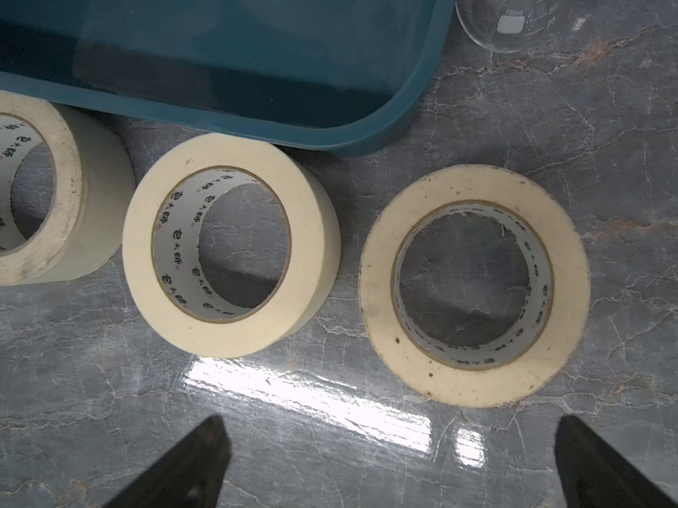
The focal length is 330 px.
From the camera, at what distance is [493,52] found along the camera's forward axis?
0.19 m

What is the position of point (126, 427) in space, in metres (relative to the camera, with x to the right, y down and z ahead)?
(-0.139, 0.109, 0.251)

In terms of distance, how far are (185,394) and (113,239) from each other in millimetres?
107

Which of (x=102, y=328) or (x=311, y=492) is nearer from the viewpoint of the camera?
(x=311, y=492)

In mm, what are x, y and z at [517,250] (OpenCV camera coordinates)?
(108, -2, 188)

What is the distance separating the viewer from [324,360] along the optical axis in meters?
0.22

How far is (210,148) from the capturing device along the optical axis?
19.4cm

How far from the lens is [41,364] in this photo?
267 mm

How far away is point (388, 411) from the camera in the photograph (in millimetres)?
207

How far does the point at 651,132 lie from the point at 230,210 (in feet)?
0.87

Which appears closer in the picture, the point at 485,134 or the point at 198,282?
the point at 485,134

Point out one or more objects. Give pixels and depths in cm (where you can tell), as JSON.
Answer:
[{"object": "loose roll", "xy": [473, 286], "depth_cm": 19.5}, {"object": "glass beaker", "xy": [508, 4]}]

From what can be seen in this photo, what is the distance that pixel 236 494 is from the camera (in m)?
0.23

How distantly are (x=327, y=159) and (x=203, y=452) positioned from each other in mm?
165

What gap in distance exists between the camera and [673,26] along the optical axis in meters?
0.17

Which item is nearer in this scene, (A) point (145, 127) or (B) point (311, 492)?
(B) point (311, 492)

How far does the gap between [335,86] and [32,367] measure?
0.28 meters

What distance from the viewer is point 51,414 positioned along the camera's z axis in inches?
10.42
